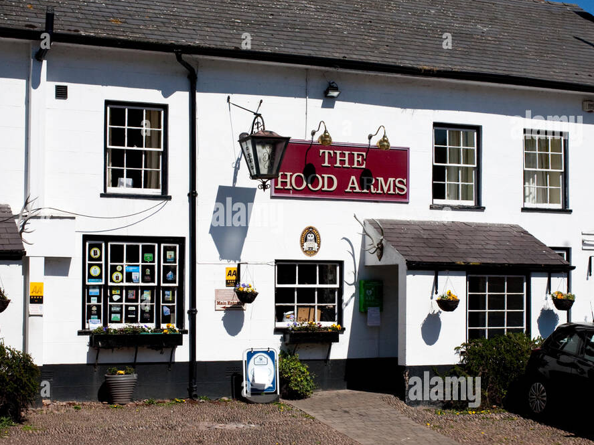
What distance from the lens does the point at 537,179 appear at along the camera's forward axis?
17336 millimetres

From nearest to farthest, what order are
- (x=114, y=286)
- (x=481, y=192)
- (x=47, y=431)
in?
(x=47, y=431) → (x=114, y=286) → (x=481, y=192)

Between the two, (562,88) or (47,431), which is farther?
(562,88)

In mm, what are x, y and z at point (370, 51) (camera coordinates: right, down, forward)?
(1432, -3338, 15971)

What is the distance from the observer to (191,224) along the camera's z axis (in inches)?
563

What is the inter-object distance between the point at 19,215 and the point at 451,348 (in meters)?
8.01

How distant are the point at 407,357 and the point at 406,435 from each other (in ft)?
7.60

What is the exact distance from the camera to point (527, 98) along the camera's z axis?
17150mm

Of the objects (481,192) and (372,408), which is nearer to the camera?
(372,408)

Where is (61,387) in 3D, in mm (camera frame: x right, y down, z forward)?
(-3997, 2795, 13363)

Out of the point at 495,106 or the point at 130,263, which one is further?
the point at 495,106

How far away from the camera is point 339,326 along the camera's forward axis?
15.2 metres

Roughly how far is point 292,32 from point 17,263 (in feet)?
23.2

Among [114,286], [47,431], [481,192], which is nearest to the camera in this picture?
[47,431]

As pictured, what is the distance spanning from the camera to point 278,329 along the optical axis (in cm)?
1488

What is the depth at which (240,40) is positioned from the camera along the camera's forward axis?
1497cm

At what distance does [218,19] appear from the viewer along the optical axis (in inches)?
612

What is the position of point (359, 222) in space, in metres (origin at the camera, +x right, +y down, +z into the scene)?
(1.21, 0.00, 15.64)

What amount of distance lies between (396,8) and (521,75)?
3.46 metres

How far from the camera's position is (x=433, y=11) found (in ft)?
62.0

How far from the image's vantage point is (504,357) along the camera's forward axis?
47.5 ft

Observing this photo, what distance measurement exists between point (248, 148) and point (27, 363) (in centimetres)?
530

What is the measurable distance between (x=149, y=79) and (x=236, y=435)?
653 cm
